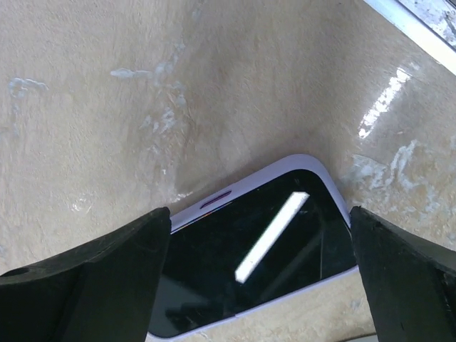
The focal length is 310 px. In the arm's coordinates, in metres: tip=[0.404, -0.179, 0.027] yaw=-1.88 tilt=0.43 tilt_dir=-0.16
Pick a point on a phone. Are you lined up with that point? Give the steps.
Phone: pixel (260, 242)
Where the gripper would land: (260, 219)
Offset right in the image ~ -0.001 m
Offset up in the image ~ -0.015 m
Image right, in the arm's axes = (cos(yaw), sin(yaw)) = (cos(-1.88), sin(-1.88)) = (-0.304, -0.953)
Image up, in the arm's axes = (-sin(yaw), cos(yaw)) = (0.953, -0.304)
Move = offset right * image right + offset up * image up = -0.001 * (-0.304, -0.953) + (-0.015) * (0.953, -0.304) = (-0.014, 0.006) m
Goal = tip + move = (0.404, -0.179) + (-0.014, 0.006) = (0.390, -0.173) m
Distance to move = sqrt((-0.014)**2 + 0.006**2) = 0.015 m
Lined up (within 0.02 m)? 0.015 < 0.02, so yes
